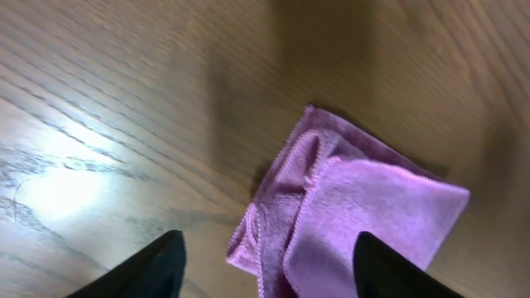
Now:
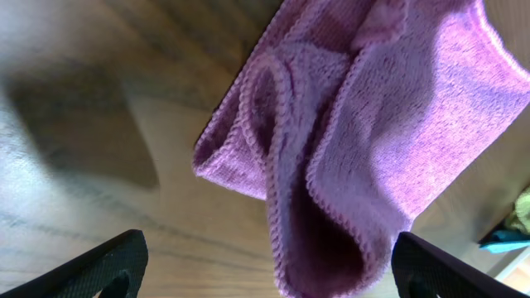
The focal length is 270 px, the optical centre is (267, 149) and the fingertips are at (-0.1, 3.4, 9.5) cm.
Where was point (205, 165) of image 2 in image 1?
[232, 257]
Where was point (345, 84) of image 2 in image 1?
[301, 210]
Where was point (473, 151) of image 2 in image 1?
[423, 243]
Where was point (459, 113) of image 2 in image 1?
[394, 218]
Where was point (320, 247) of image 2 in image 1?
out of view
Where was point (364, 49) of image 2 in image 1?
[307, 191]
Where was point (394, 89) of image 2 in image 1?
[336, 208]
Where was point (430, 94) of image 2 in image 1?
[364, 209]
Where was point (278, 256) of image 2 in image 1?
out of view
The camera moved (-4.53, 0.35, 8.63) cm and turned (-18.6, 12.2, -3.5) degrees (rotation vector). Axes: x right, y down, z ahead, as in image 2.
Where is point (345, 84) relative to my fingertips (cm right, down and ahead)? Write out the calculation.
Match in image 1: (301, 210)
Lens distortion: small
Without the rotation = (301, 210) rotated by (18.6, -12.2, 3.5) degrees = (242, 121)
Parallax in x = 242 - 345 = -103 px
Pixels from centre = 242 - 267 = -25 px
Depth = (focal length * move right - pixels from centre * move ahead) / parallax = (270 * (-4.53) - (-25) * 8.63) / (-103) = (-1223.1 - (-215.75)) / (-103) = -1007.35 / (-103) = 9.8 cm
Right of the camera = (x - centre x) * depth / focal length = (345 - 267) * 9.8 / 270 = 2.8 cm
Down from the camera = (y - centre y) * depth / focal length = (84 - 149) * 9.8 / 270 = -2.4 cm
Offset = (right, down, depth) - fingertips = (2.8, -2.4, 9.8) - (-0.1, 3.4, 9.5) = (2.9, -5.8, 0.3) cm
Between the fingers? no
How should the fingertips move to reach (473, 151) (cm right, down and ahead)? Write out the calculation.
Match in image 1: (423, 243)
Lens distortion: small
Without the rotation = (423, 243) rotated by (18.6, -12.2, 3.5) degrees = (345, 154)
Parallax in x = 345 - 473 = -128 px
Pixels from centre = 345 - 267 = 78 px
Depth = (focal length * move right - pixels from centre * move ahead) / parallax = (270 * (-4.53) - 78 * 8.63) / (-128) = (-1223.1 - 673.14) / (-128) = -1896.24 / (-128) = 14.8 cm
Right of the camera ~ 11.5 cm
Down from the camera ~ 0.1 cm
Offset = (right, down, depth) - fingertips = (11.5, 0.1, 14.8) - (-0.1, 3.4, 9.5) = (11.6, -3.3, 5.3) cm
Between the fingers? no
